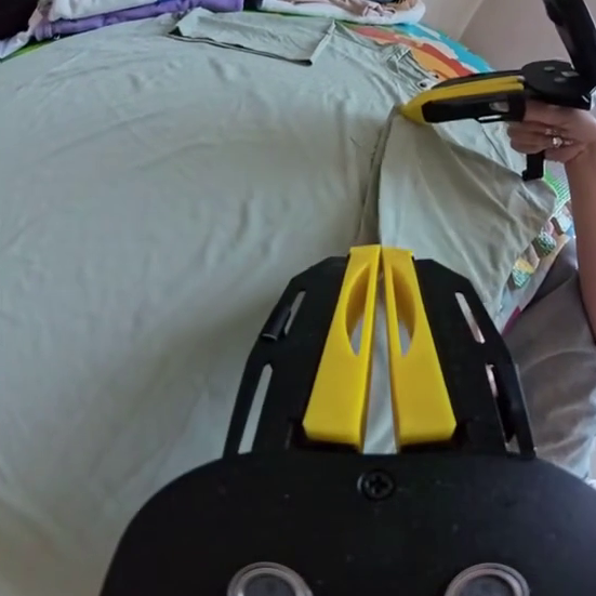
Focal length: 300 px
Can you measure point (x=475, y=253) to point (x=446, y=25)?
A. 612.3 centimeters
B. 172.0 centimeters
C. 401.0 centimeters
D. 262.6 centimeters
B. 172.0 centimeters

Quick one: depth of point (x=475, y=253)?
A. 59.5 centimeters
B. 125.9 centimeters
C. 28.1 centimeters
C. 28.1 centimeters

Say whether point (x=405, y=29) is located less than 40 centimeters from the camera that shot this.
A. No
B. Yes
A. No

